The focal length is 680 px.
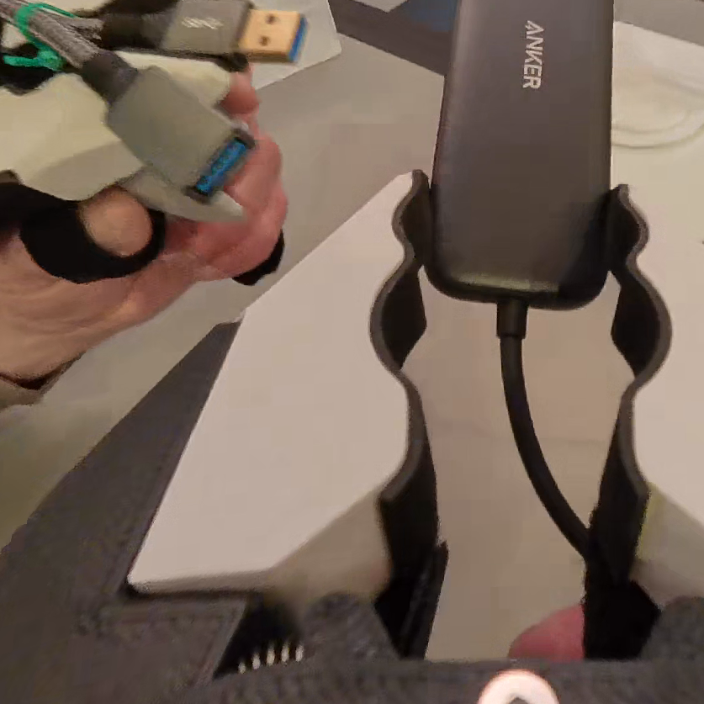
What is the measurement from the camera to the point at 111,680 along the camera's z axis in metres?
0.066

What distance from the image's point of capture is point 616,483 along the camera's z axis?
0.248 feet

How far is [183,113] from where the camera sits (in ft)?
0.433

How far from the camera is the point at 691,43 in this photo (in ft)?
1.432

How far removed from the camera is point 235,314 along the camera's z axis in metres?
0.432
